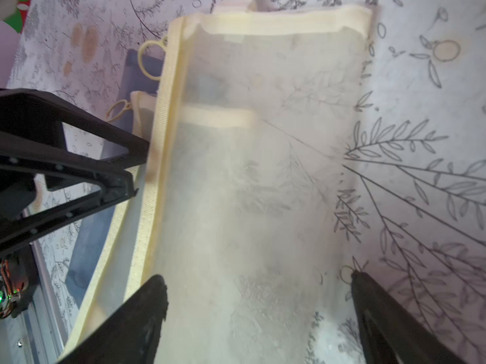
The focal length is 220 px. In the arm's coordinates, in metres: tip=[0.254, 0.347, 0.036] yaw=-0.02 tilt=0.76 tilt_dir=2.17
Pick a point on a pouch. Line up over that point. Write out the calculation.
Pouch: at (254, 175)
Where the gripper would land: (282, 271)
Offset right in the picture ≈ -0.016 m
Offset up in the picture ≈ 0.049 m
Picture right, in the arm's axes = (cos(yaw), sin(yaw)) = (cos(-0.02), sin(-0.02)) = (1.000, -0.020)
Picture up, in the arm's axes = (-sin(yaw), cos(yaw)) = (0.020, 1.000)
Move = offset right * picture right + offset up * picture up = -0.016 * (1.000, -0.020) + 0.049 * (0.020, 1.000) = (-0.015, 0.049) m
Target = tip + move = (0.254, 0.347) + (-0.015, 0.049) = (0.239, 0.396) m
Distance to move = sqrt((-0.015)^2 + 0.049^2) = 0.051 m
Already lined up (within 0.02 m)? 0.051 >= 0.02, so no
